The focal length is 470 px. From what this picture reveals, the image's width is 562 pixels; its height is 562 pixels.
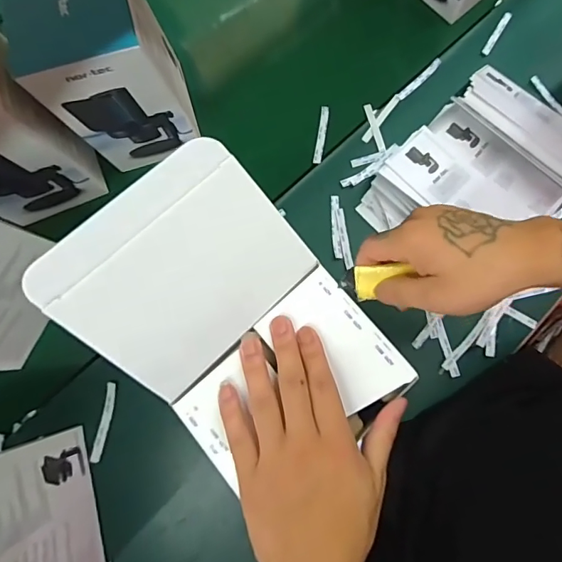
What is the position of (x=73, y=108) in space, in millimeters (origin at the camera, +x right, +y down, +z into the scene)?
(-213, -186, 500)

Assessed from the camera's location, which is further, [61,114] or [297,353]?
[61,114]

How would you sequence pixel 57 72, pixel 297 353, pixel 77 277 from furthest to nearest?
pixel 57 72
pixel 297 353
pixel 77 277

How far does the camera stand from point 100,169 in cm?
64.9

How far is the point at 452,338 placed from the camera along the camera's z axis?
57.3 centimetres

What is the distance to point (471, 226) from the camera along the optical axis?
30.2 centimetres

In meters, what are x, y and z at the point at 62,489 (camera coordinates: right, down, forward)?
(-0.205, 0.192, 0.544)

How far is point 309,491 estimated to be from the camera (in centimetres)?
31.8

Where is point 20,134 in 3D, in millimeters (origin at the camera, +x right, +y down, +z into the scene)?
(-250, -150, 480)

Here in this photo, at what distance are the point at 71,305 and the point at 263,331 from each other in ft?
0.430

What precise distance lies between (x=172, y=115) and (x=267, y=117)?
38.4 cm

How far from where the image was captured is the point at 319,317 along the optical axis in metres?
0.369

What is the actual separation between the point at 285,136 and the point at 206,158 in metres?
0.538

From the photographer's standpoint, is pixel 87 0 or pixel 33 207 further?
pixel 87 0

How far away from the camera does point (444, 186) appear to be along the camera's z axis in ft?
1.790

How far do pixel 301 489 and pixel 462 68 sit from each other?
1.888 ft

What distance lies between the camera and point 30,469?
0.507m

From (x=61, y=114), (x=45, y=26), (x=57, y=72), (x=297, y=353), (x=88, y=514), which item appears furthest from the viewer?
(x=45, y=26)

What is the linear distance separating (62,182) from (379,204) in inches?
15.39

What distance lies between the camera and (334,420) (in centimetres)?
33.6

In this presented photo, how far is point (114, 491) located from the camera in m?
0.614

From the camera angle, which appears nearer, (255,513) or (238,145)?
(255,513)

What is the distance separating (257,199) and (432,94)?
16.73 inches
